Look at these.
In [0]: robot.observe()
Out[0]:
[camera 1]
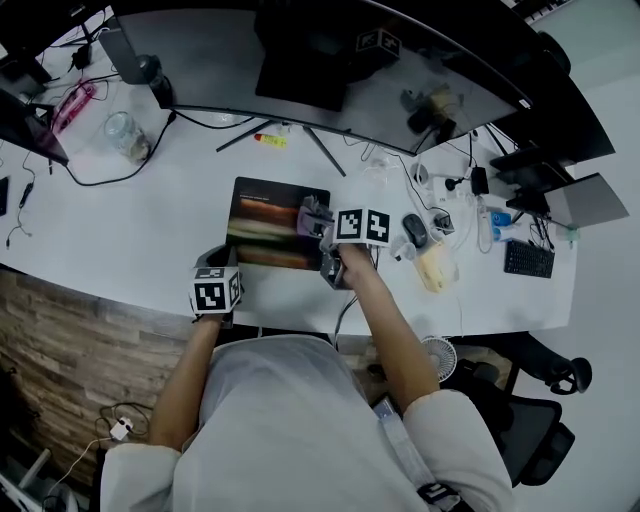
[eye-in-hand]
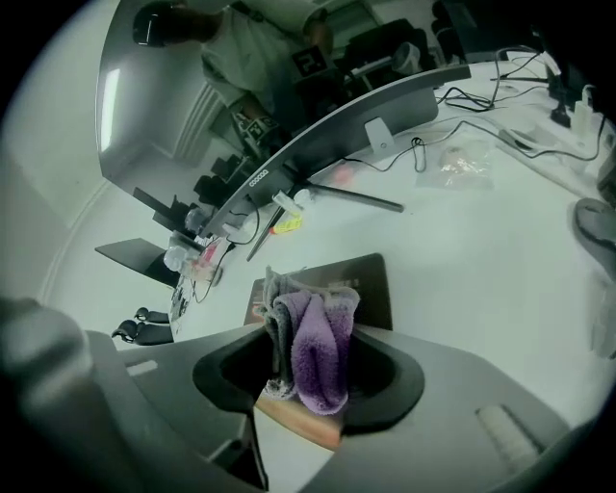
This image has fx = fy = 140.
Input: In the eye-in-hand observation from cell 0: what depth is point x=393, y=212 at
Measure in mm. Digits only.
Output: 158
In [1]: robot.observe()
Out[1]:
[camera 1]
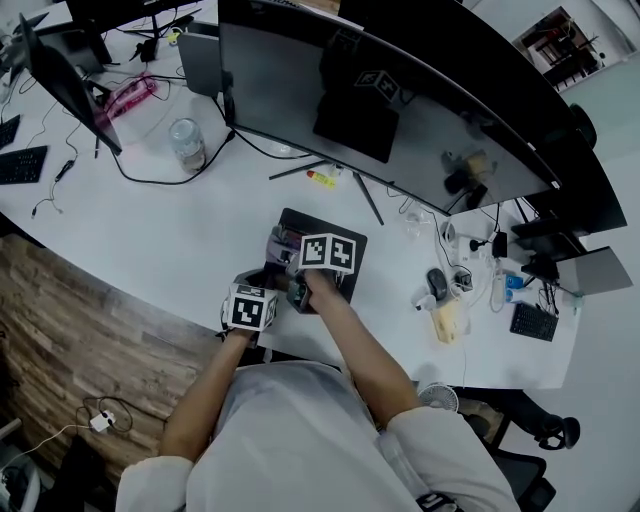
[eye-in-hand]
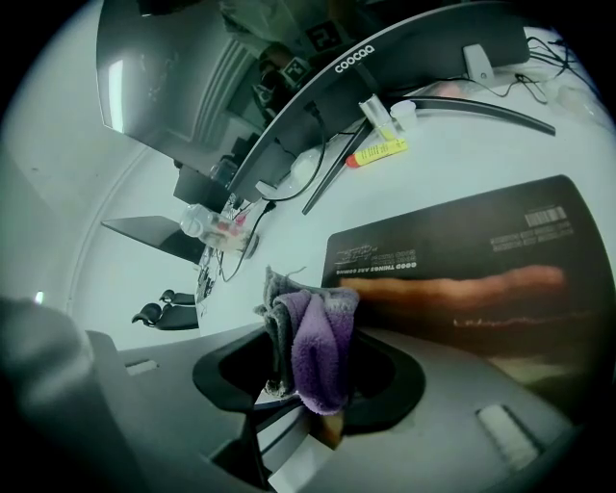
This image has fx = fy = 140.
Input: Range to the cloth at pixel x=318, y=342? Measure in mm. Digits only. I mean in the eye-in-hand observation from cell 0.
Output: 73
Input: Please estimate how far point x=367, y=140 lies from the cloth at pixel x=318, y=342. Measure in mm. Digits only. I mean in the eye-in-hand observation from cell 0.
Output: 316
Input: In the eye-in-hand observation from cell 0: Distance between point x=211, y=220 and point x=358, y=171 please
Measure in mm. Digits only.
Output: 339
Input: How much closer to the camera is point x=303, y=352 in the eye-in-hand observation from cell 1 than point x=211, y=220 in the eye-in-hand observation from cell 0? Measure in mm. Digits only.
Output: 241
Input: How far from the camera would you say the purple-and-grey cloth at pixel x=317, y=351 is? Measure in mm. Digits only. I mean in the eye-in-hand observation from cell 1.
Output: 70
